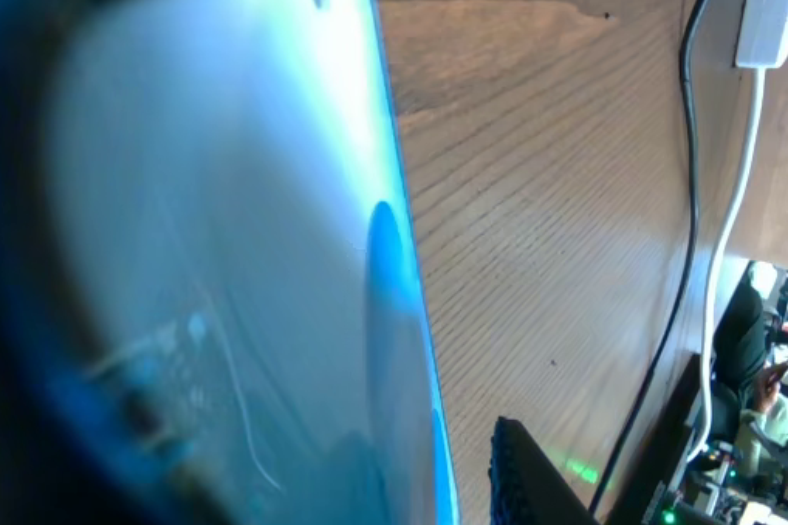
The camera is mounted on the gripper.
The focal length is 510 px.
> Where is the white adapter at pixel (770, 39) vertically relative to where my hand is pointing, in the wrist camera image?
6.3 centimeters up
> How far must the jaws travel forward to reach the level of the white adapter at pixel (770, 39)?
26.7 centimeters
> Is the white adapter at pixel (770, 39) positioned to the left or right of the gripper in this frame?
Right
